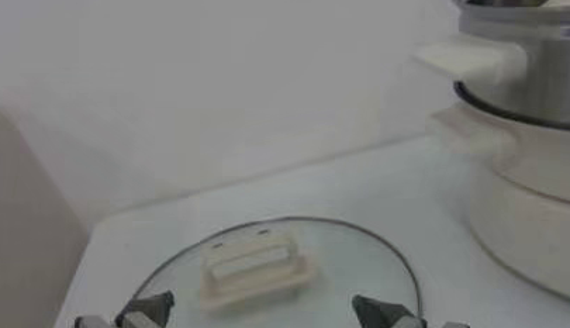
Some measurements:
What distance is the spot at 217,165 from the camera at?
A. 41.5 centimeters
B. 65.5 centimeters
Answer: B.
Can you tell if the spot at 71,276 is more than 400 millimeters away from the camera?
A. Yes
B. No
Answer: A.
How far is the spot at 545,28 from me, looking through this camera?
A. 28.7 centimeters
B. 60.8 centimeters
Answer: A.
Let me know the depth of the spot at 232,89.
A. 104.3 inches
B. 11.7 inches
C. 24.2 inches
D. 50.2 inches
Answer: C.
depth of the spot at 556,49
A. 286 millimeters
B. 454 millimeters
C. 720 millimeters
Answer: A.
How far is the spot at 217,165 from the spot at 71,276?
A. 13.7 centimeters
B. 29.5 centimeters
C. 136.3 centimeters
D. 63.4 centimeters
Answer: B.
